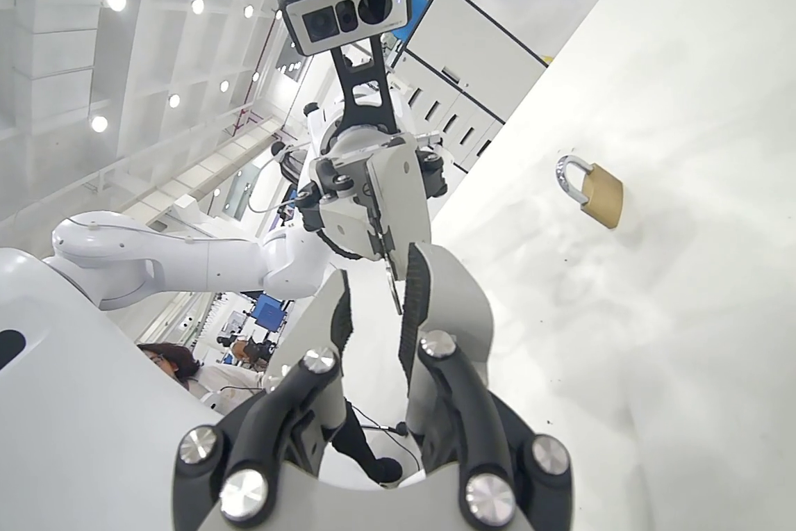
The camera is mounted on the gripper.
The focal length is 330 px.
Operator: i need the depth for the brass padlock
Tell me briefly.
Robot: The brass padlock lies at roughly 0.252m from the camera.
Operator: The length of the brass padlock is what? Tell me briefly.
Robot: The true length of the brass padlock, not its pixel size, is 0.063m.
